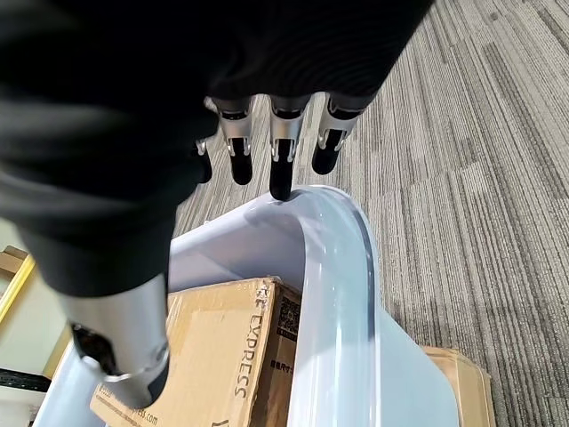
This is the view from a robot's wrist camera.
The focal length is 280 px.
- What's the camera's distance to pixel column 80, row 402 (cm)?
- It's roughly 30.9cm from the lens.
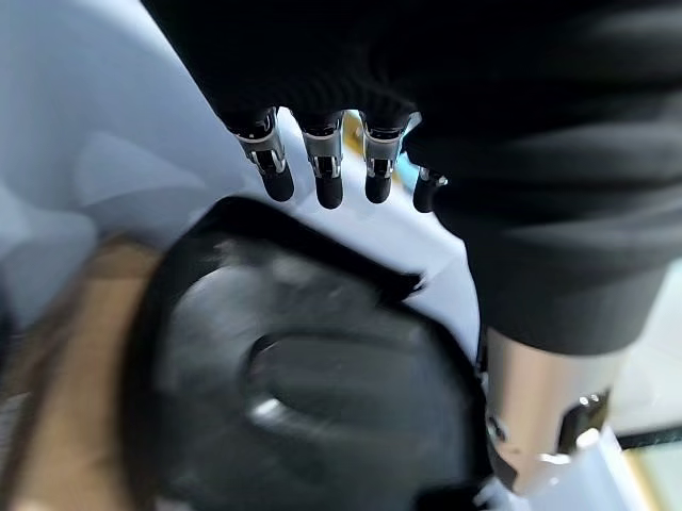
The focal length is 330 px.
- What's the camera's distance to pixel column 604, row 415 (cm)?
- It's roughly 7.8cm from the lens.
